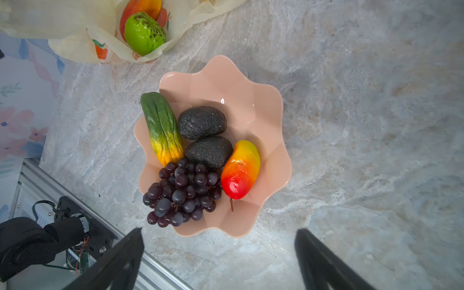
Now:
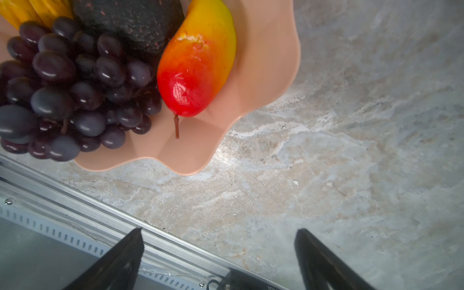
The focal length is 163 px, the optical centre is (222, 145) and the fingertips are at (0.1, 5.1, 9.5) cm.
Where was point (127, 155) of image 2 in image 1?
[201, 225]
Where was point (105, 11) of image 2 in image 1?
[199, 154]
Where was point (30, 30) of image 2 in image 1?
[170, 165]
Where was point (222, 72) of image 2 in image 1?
[254, 174]
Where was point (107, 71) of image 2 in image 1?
[200, 179]
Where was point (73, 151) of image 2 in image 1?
[181, 221]
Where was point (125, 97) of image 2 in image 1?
[205, 191]
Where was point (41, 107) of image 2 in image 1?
[176, 198]
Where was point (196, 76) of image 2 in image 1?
[241, 178]
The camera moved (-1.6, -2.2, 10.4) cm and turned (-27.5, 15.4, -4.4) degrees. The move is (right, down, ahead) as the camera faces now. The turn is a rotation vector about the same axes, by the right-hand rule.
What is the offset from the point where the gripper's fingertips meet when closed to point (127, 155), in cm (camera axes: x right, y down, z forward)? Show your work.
In image 1: (201, 225)
Lens distortion: small
Corrected for the turn = (201, 225) rotated by (27.5, -15.4, 4.4) degrees = (155, 140)
Disparity in x = 155 - 127 = 28 px
Pixels from centre = 155 - 222 = -67 px
Depth = (focal length * move right - pixels from centre * move ahead) / disparity = (163 * (-1.6) - (-67) * 10.4) / 28 = (-260.8 - (-696.8)) / 28 = 436 / 28 = 15.6 cm
Right of the camera = (x - centre x) * depth / focal length = (127 - 222) * 15.6 / 163 = -9.1 cm
Down from the camera = (y - centre y) * depth / focal length = (155 - 145) * 15.6 / 163 = 1.0 cm
From the fingertips = (right, down, depth) - fingertips = (-9.1, 1.0, 15.6) - (0.1, 5.1, 9.5) = (-9.2, -4.1, 6.1) cm
Would the fingertips close on that exact spot? no
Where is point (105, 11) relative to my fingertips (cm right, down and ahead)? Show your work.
In image 1: (199, 154)
Lens distortion: small, but non-square pixels can throw off triangulation
Depth ≈ 11.2 cm
Right of the camera ≈ -8.0 cm
Down from the camera ≈ -8.6 cm
From the fingertips = (right, down, depth) - fingertips = (-8.0, -8.6, 11.2) - (0.1, 5.1, 9.5) = (-8.1, -13.7, 1.7) cm
Would the fingertips close on that exact spot? no
